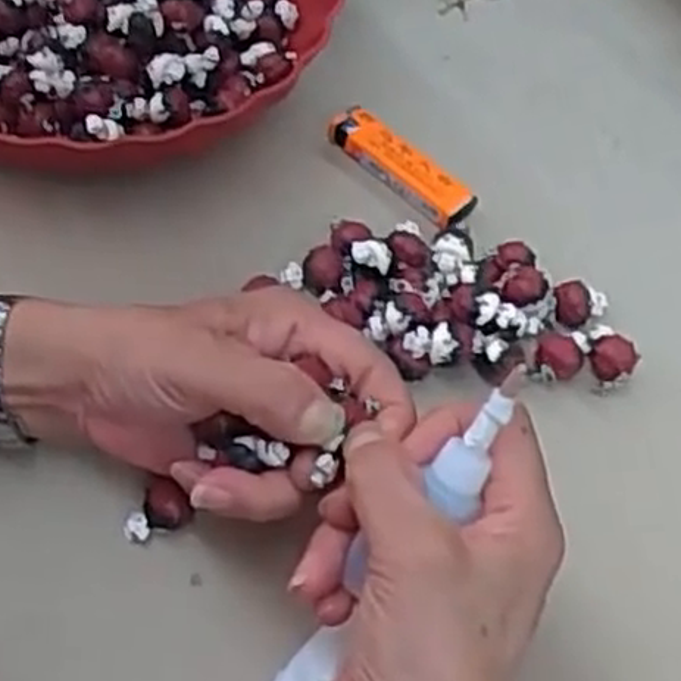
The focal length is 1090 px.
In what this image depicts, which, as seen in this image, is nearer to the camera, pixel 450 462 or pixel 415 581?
pixel 415 581

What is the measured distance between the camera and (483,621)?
0.33 metres

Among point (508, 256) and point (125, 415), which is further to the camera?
point (508, 256)

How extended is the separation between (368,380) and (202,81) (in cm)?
21.3

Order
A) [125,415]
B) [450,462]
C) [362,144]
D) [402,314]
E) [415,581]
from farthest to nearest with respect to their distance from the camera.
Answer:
[362,144] → [402,314] → [125,415] → [450,462] → [415,581]

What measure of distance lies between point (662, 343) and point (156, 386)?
24.9 centimetres

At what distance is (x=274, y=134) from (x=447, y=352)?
0.16 meters

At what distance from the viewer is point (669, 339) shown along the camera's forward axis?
50.8 centimetres

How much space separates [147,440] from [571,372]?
19.1 cm

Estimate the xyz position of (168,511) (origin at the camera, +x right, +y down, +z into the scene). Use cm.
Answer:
(-6.7, 6.6, 42.7)

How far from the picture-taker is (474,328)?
469 mm

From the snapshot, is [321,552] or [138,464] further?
[138,464]

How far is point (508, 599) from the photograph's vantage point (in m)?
0.33

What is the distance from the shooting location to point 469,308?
46.9 cm

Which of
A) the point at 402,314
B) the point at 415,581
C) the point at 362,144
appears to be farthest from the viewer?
the point at 362,144

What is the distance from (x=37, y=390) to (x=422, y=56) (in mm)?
302

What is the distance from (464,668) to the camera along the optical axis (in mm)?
319

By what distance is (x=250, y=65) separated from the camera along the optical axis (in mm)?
535

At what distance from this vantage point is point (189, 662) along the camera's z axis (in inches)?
16.34

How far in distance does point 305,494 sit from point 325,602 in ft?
0.12

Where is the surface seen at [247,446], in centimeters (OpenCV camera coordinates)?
(-3.3, 3.7, 38.6)

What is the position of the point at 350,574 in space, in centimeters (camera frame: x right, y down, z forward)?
(0.3, 7.7, 36.7)

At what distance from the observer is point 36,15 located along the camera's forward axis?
1.759ft
